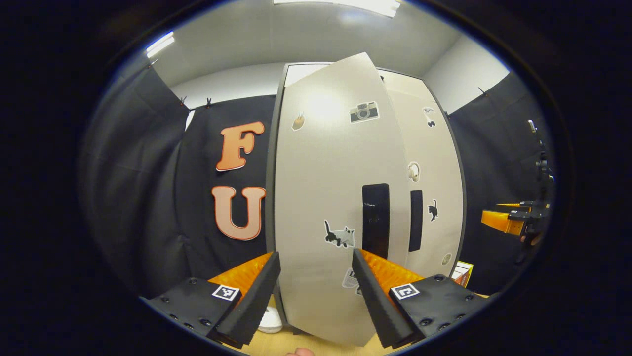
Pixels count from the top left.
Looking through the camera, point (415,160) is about 31 cm away.
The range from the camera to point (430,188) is 30 cm.
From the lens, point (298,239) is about 26 cm away.
